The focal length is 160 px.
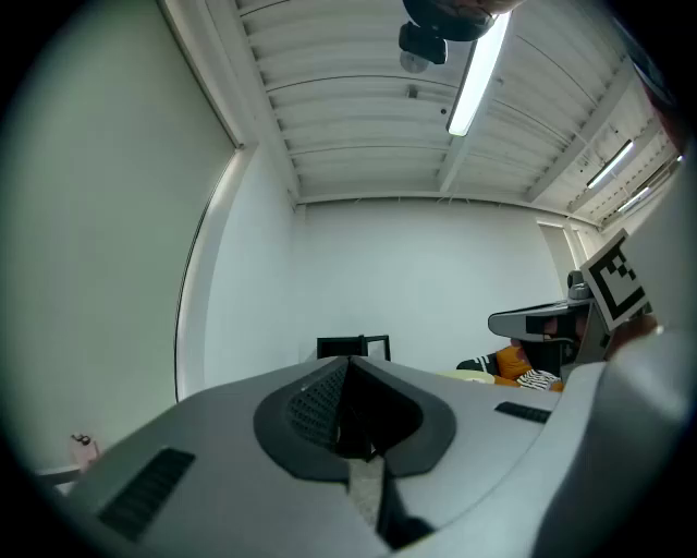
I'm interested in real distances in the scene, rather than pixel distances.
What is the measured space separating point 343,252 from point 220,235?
1455mm

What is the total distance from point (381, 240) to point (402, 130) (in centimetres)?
140.1

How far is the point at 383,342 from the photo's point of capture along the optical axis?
1.619m

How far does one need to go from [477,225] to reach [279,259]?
295.0 cm

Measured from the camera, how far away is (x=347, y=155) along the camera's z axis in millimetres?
1821

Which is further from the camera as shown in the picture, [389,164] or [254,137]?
[389,164]

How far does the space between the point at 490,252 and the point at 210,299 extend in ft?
10.671

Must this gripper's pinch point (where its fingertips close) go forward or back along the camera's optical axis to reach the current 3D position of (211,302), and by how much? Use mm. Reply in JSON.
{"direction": "forward", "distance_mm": 682}

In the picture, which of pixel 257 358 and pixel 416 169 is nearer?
pixel 257 358

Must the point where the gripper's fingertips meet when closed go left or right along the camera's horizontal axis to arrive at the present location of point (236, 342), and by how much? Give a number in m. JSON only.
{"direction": "left", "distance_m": 0.777}

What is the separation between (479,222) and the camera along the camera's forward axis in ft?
7.189

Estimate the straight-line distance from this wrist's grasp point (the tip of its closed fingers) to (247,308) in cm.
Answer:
131.2

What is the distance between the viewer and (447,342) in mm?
1726

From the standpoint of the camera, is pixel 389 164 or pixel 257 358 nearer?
pixel 257 358

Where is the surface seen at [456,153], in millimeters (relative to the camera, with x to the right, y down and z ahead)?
(1341, -1548, 1533)

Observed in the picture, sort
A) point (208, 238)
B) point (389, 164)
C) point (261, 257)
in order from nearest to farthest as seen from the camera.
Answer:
point (208, 238)
point (261, 257)
point (389, 164)

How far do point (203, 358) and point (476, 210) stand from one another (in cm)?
370.3

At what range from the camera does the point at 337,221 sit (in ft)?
7.506

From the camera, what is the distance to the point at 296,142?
5.161 feet

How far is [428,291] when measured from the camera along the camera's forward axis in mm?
1921

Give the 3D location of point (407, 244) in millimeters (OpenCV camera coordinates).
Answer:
(796, -443, 2124)

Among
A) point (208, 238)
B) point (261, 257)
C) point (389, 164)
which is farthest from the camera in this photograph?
point (389, 164)

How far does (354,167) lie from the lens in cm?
200.1

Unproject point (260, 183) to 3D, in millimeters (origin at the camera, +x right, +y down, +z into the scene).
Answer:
(-855, -914, 1361)

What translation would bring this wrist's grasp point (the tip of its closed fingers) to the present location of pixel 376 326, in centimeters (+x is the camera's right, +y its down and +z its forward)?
(30.7, 51.0, 172.0)

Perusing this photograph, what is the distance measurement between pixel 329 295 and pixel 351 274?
0.381 meters

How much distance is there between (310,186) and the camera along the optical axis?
2.285m
